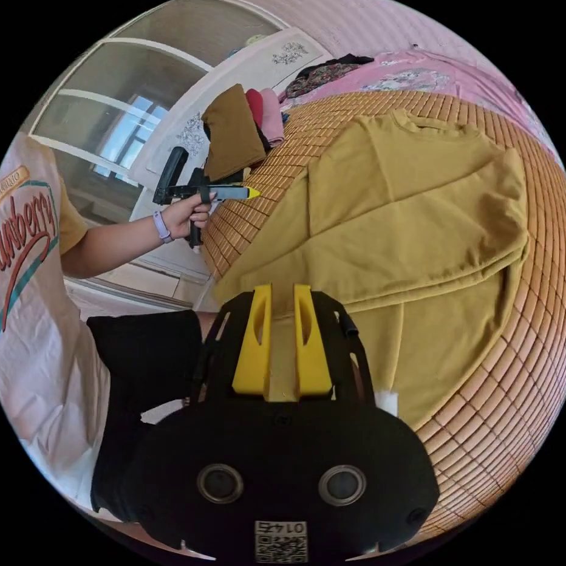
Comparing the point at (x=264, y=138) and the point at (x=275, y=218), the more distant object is the point at (x=264, y=138).
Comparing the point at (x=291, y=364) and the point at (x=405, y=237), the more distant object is the point at (x=291, y=364).
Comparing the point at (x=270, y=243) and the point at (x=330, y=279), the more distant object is the point at (x=270, y=243).
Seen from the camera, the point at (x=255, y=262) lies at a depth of 0.340 meters.
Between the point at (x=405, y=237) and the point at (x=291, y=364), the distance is 0.228 meters.
